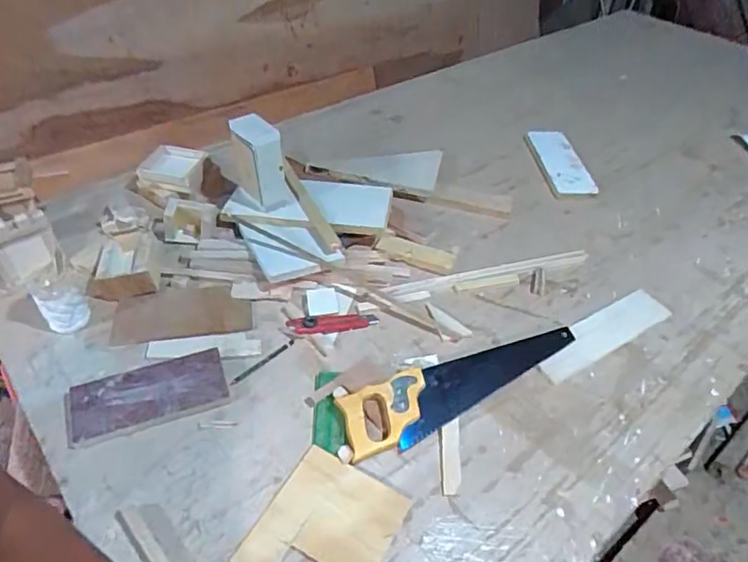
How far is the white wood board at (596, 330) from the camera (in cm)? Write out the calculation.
Edges: (541, 370), (658, 301)
Physical size parallel to the image plane ≈ 23.0 cm
Size in pixels = √((658 - 541)² + (370 - 301)²) = 136 px
Focal length ≈ 540 px
Depth = focal length × physical size / size in pixels = 540 × 23.0 / 136 = 91.3 cm
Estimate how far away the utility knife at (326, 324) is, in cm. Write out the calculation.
Edges: (286, 326), (378, 321)
Physical size parallel to the image plane ≈ 15.3 cm
Size in pixels = √((378 - 286)² + (326 - 321)²) = 92 px
Depth = focal length × physical size / size in pixels = 540 × 15.3 / 92 = 89.8 cm
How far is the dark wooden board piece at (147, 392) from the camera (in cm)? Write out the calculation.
Edges: (65, 420), (224, 373)
Physical size parallel to the image plane ≈ 23.9 cm
Size in pixels = √((224 - 65)² + (420 - 373)²) = 166 px
Depth = focal length × physical size / size in pixels = 540 × 23.9 / 166 = 77.7 cm
